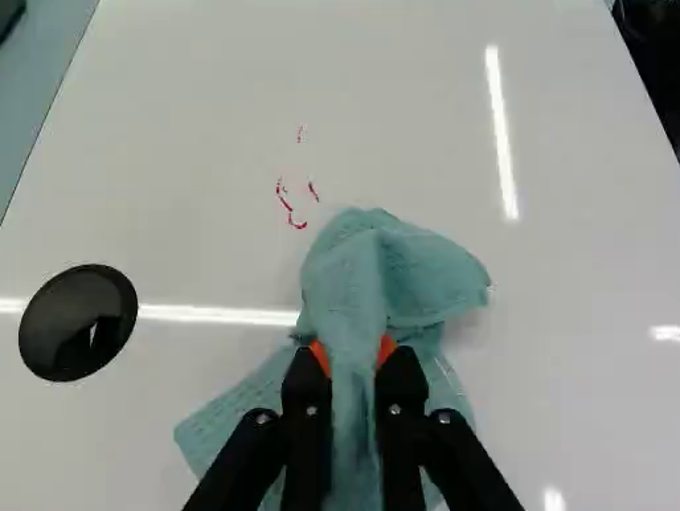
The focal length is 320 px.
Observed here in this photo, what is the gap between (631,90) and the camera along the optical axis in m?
0.314

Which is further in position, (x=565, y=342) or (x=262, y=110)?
(x=262, y=110)

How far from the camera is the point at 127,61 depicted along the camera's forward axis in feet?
1.168

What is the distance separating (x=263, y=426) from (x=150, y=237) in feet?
0.697

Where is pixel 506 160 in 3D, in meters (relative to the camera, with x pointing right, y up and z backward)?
(0.148, 0.084, -0.284)

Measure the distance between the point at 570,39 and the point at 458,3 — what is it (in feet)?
0.424

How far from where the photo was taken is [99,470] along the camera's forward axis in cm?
19.5

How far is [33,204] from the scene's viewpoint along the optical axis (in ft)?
0.939

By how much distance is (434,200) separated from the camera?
27.0 centimetres

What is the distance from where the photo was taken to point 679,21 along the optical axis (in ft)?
2.729

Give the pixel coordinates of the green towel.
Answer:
(365, 277)

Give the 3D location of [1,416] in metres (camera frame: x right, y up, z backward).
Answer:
(-0.235, -0.111, -0.210)

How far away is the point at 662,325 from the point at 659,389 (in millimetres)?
49

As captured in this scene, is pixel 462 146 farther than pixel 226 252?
Yes

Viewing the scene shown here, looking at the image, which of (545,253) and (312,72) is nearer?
(545,253)

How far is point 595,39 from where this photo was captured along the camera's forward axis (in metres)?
0.346

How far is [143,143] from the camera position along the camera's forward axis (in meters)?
0.309

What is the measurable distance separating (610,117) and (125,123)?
1.529 ft
